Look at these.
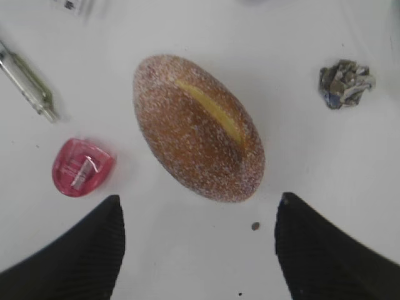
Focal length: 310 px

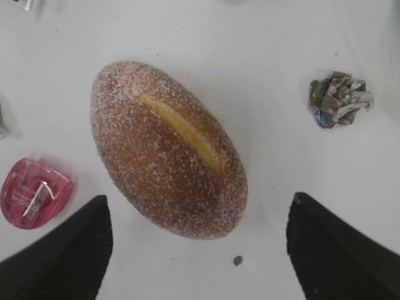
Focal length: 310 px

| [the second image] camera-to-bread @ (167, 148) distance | 14.2 centimetres |
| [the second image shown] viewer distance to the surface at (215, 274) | 21.4 centimetres |
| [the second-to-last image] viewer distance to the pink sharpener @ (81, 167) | 22.4 centimetres |
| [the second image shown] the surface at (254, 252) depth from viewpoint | 21.2 centimetres |
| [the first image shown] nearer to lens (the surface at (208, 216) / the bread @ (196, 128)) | the bread @ (196, 128) |
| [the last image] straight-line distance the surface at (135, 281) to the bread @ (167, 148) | 12.3 centimetres |
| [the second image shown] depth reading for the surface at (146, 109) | 14.6 centimetres |
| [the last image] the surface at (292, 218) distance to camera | 11.4 centimetres |
